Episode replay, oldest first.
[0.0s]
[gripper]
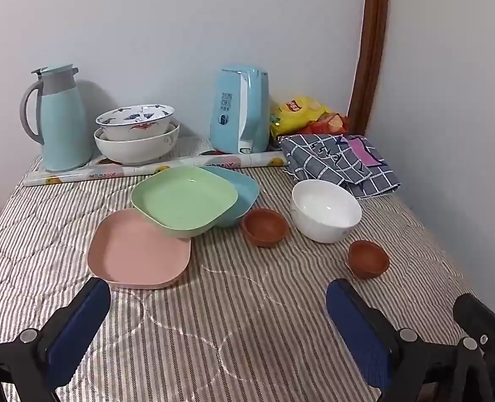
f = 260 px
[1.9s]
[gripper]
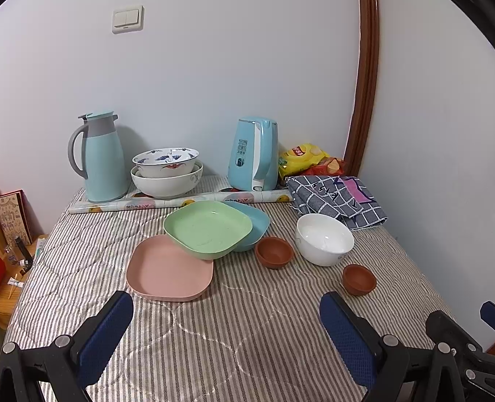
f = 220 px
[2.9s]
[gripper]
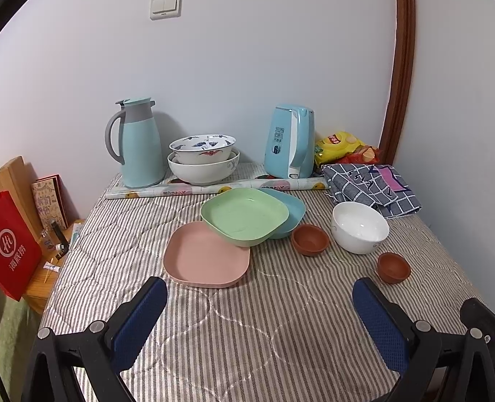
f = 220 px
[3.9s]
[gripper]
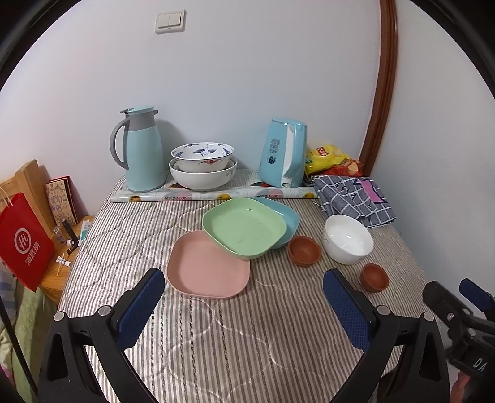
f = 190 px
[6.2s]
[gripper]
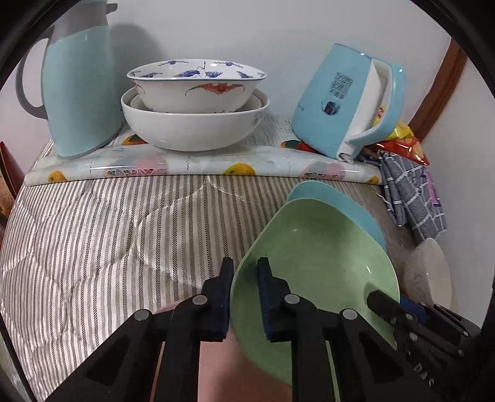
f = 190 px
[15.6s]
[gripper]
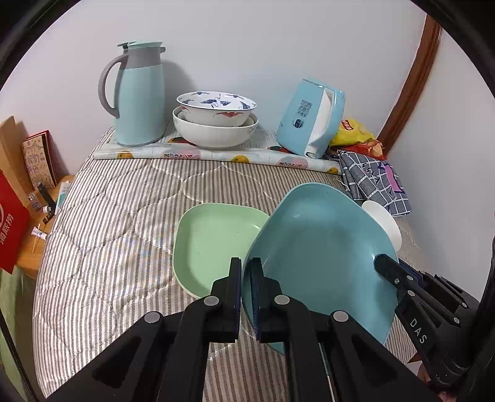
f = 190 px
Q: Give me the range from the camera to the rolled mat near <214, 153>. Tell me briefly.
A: Roughly 371 millimetres from the viewpoint.
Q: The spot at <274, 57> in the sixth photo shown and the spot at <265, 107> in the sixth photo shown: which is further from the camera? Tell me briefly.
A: the spot at <265, 107> in the sixth photo shown
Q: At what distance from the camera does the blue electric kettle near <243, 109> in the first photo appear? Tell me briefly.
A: About 536 millimetres from the camera.
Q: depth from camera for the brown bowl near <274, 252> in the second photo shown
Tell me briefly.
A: Close to 422 millimetres.
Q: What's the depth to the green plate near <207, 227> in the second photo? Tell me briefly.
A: Depth: 424 millimetres.
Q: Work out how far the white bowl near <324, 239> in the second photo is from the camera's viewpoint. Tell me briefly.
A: Maybe 453 millimetres.
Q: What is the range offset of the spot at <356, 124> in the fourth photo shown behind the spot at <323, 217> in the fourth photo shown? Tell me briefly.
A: 136 millimetres more distance.
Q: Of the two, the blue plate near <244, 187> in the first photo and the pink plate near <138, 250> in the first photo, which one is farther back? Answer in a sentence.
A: The farther one is the blue plate.
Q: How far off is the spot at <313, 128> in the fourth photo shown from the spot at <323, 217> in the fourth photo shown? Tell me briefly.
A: Around 359 millimetres.
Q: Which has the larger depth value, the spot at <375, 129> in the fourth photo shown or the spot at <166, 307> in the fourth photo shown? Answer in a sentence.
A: The spot at <375, 129> in the fourth photo shown is farther.
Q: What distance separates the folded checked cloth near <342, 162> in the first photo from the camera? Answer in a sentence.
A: The folded checked cloth near <342, 162> in the first photo sits about 575 millimetres away.
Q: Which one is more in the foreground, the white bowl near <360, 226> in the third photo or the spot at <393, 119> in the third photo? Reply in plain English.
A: Looks like the white bowl near <360, 226> in the third photo.
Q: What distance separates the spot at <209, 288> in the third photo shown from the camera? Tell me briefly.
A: 328 millimetres, roughly.
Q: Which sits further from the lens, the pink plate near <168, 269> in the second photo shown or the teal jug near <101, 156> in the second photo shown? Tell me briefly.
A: Looks like the teal jug.
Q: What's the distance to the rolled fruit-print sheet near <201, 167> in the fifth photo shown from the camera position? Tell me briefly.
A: 208 millimetres from the camera.
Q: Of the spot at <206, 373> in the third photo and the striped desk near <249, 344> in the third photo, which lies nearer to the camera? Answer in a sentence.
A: The spot at <206, 373> in the third photo is closer to the camera.
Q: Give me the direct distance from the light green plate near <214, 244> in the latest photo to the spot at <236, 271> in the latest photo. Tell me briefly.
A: Roughly 168 millimetres.
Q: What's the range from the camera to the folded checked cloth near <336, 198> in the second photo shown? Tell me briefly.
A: Estimated at 591 millimetres.
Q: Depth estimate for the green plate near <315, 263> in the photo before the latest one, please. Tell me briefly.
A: Estimated at 155 millimetres.
